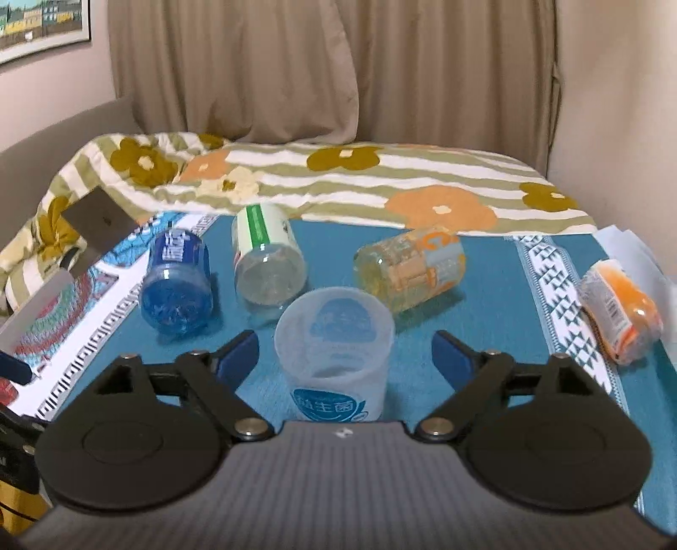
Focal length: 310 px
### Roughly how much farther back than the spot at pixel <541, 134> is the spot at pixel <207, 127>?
31.7 centimeters.

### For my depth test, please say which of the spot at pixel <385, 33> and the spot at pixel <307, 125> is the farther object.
The spot at pixel <307, 125>.

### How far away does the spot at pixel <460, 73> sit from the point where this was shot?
113.9 centimeters.

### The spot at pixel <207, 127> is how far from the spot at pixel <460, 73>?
126.2 centimeters.

